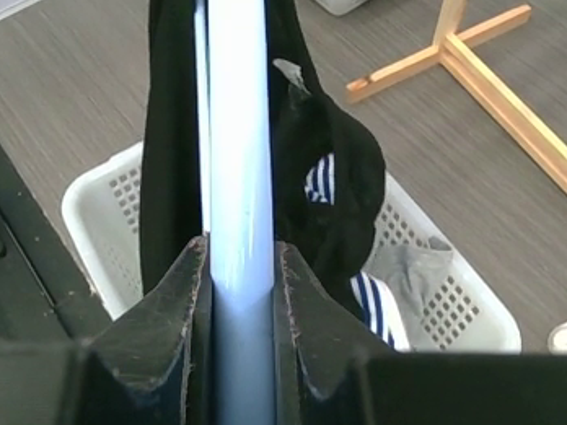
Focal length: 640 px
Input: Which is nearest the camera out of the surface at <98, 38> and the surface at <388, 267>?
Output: I'd say the surface at <388, 267>.
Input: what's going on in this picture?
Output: A gripper with a pale blue bar down its middle is over a white perforated basket, with black fabric, striped fabric and a grey cloth in and above it and a wooden stand on the floor nearby.
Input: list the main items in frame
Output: laundry basket, black garment, striped fabric, grey cloth, wooden stand, gripper
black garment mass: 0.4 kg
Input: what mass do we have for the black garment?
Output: 0.4 kg
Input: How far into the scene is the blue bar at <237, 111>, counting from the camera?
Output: Approximately 4.7 inches.
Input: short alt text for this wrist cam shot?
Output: Gripper over a basket of clothes
